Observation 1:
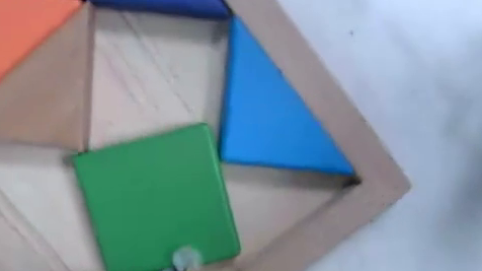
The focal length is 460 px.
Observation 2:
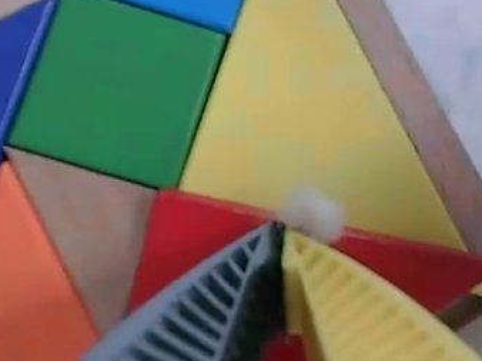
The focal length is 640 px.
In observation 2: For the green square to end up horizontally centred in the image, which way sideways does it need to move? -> Right.
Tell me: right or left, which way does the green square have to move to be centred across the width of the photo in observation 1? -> Right.
